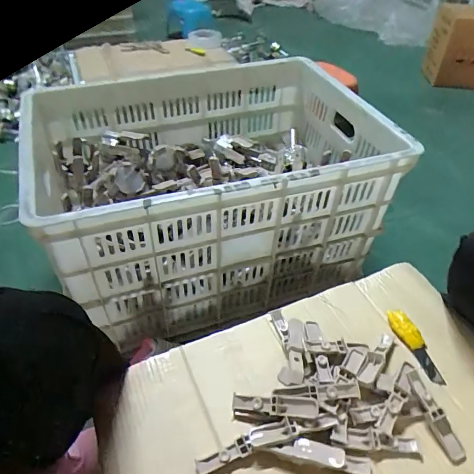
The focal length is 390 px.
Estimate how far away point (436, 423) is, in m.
0.44
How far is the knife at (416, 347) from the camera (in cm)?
53.0
